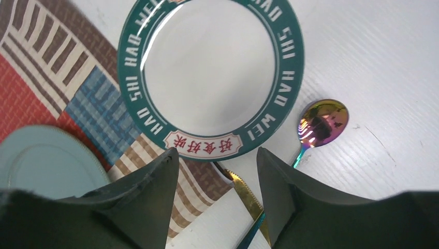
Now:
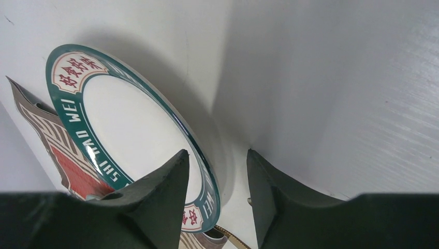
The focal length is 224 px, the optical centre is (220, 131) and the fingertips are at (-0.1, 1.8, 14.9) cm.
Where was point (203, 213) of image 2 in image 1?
[245, 138]
